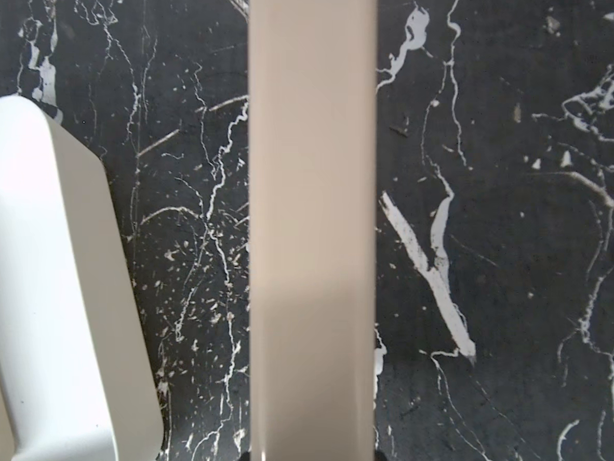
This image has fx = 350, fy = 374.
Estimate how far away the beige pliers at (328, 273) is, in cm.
7.0
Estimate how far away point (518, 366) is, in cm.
15.1
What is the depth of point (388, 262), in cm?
16.6
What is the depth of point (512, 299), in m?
0.154
